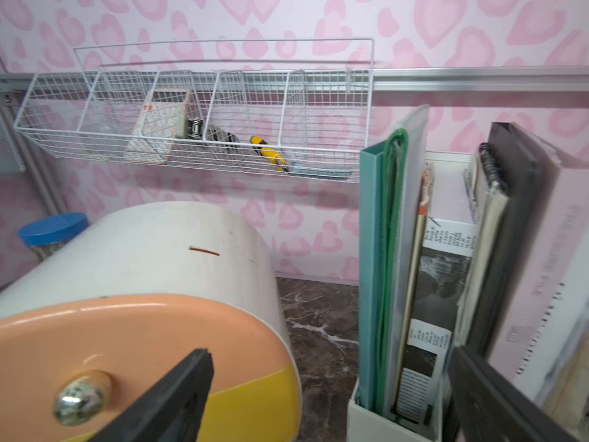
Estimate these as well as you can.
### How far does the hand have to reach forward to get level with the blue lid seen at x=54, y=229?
around 223 millimeters

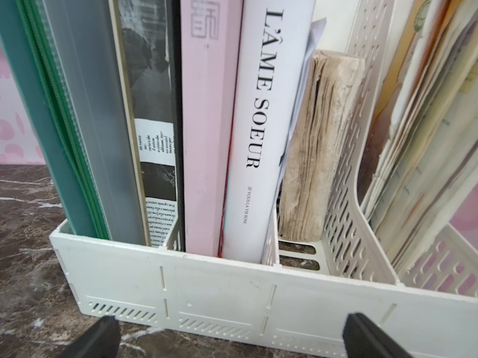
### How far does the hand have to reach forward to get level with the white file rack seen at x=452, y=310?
around 44 millimeters

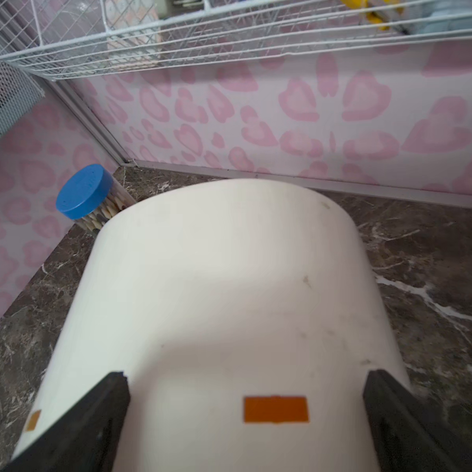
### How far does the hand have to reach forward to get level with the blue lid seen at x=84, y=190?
around 223 millimeters

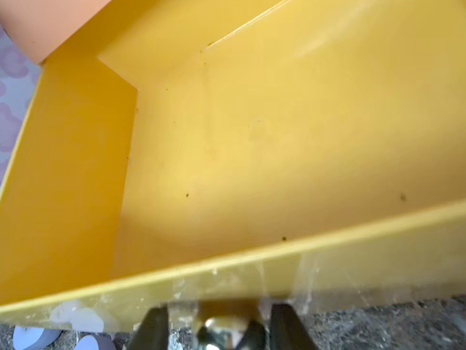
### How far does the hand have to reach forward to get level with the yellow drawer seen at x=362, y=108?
around 72 millimeters

